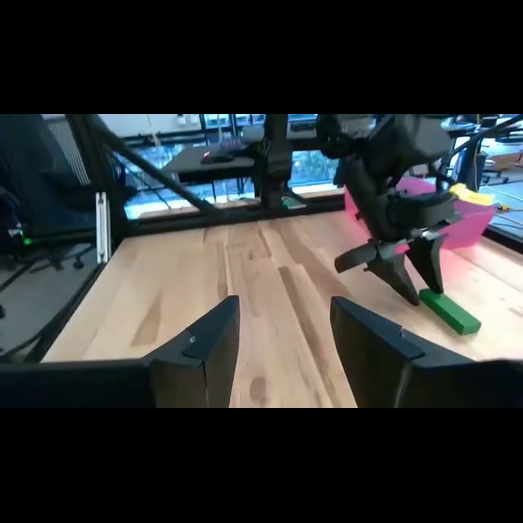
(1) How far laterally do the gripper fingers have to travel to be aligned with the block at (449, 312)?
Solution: 8.3 inches to the right
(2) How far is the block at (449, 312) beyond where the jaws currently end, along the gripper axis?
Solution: around 7.2 inches
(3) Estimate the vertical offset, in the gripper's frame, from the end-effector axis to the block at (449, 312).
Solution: 4.6 inches down
